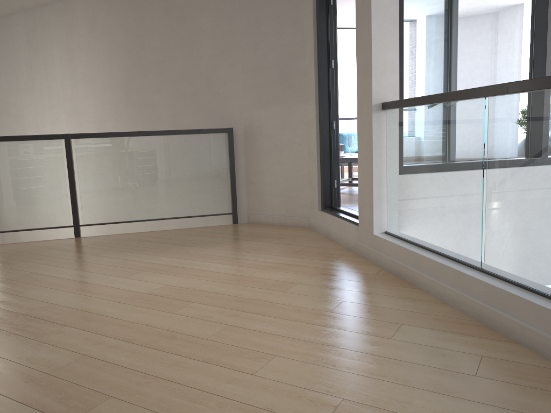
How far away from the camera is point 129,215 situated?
4.77 metres

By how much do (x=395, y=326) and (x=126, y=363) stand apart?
1.22 metres

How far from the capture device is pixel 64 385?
1823mm

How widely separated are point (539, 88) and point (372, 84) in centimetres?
137

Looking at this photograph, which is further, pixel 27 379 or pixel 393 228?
pixel 393 228

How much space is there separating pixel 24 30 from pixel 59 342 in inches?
226

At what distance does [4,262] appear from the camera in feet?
12.4

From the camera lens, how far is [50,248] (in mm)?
4204

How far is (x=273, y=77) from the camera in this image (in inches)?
184

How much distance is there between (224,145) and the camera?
491 cm

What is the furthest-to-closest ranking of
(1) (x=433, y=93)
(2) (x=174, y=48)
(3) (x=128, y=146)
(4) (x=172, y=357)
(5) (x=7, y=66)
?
1. (5) (x=7, y=66)
2. (2) (x=174, y=48)
3. (3) (x=128, y=146)
4. (1) (x=433, y=93)
5. (4) (x=172, y=357)

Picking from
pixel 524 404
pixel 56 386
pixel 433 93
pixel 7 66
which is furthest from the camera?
pixel 7 66

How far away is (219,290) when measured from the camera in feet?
9.45

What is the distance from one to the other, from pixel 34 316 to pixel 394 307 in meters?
1.92

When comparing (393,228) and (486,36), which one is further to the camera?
(486,36)

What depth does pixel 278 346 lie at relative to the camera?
6.85ft

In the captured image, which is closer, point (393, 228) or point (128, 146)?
point (393, 228)

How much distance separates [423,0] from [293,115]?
5.32 ft

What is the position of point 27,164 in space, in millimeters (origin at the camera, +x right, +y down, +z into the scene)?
(-2324, -396, 4476)

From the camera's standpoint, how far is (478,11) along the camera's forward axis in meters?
3.49

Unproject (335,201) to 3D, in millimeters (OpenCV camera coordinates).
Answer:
(552, -47, 4391)

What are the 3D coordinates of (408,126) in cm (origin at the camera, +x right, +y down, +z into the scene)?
(82, -50, 295)

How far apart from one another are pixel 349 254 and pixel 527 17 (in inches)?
88.0
